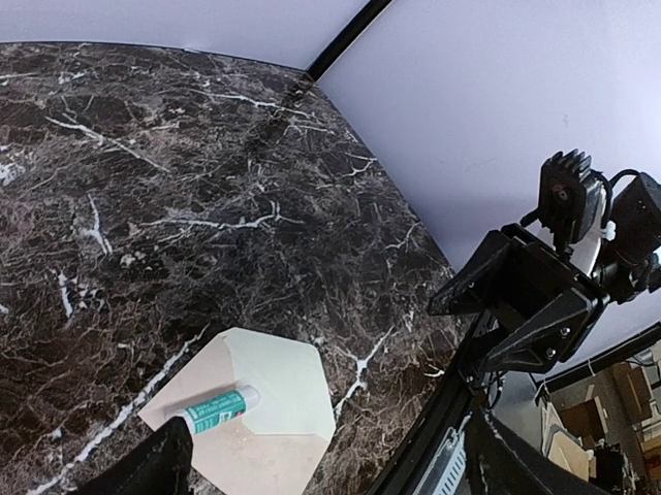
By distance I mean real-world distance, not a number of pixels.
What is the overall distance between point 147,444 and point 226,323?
0.27m

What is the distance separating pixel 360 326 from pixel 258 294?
151 mm

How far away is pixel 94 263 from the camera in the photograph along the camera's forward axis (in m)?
0.27

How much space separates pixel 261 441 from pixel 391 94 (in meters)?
0.78

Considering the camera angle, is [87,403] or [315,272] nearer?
[87,403]

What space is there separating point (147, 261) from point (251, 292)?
0.379ft

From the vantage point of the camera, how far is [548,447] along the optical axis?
62.1 cm

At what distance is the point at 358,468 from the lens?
330mm

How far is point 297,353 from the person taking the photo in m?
0.37

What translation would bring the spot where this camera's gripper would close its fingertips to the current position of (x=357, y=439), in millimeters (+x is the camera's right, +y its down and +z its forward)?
(37, 157, 259)

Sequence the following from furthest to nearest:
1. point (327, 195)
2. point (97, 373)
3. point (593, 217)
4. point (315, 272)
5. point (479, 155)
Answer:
point (479, 155) > point (327, 195) > point (315, 272) > point (97, 373) > point (593, 217)

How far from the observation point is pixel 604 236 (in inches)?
8.42

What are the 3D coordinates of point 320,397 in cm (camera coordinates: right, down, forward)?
(-0.1, 15.7, 35.3)

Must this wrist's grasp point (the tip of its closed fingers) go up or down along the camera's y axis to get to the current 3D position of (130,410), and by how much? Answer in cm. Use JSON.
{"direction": "down", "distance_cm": 7.3}

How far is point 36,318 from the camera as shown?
21.4cm

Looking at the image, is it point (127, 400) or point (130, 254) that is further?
point (130, 254)

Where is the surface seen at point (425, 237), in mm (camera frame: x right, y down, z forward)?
(217, -24, 726)

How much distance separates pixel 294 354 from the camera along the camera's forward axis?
1.193 feet

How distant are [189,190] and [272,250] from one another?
12.2 centimetres

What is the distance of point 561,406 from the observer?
2777mm

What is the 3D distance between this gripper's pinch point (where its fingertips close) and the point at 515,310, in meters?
0.21

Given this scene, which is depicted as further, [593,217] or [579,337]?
[579,337]

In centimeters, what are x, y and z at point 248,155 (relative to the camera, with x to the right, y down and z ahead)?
(-10.6, -13.5, 49.3)

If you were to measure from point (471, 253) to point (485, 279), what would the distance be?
1.925 ft

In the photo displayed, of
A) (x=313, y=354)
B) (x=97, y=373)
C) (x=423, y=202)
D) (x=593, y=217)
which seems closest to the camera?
(x=593, y=217)

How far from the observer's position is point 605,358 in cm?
60.9

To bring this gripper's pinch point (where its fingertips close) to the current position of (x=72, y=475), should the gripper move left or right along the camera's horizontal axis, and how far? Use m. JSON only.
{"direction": "left", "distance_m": 0.180}
